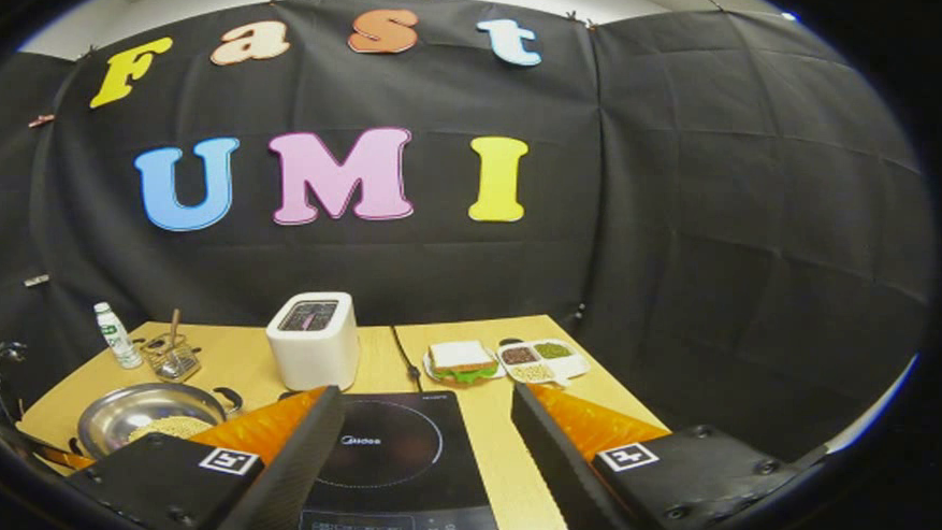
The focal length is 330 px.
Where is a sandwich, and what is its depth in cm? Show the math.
Location: (463, 363)
Edge pixels: (431, 365), (497, 360)
Size in the image = √((497 − 431)² + (365 − 360)²) = 66 px
Actual size ≈ 11.1 cm
Distance = focal length × actual size / size in the image = 330 × 11.1 / 66 = 55.5 cm
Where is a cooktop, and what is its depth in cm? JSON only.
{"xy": [396, 496], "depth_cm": 25.7}
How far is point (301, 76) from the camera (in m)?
0.61
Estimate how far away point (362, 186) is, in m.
0.75
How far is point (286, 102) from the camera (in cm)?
63.5
